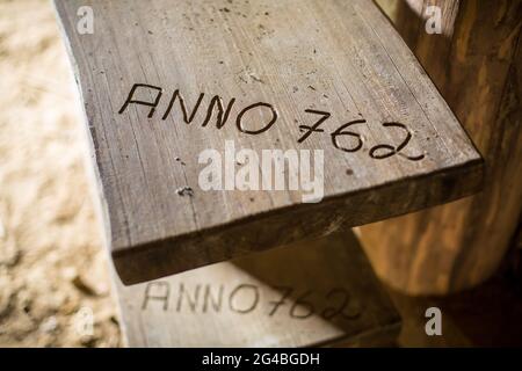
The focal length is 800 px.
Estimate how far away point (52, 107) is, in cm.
113.2
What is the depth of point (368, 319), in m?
0.876
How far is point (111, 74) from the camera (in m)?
0.638
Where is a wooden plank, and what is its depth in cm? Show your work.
Pixel: (265, 302)
Edge pixels: (123, 313), (383, 292)
Size in the image = sqrt((383 - 123)^2 + (313 - 292)^2) = 261 px
Physical size: about 29.0 cm
Depth = focal length * physical size / size in the image = 800 * 29.0 / 261 = 88.9 cm
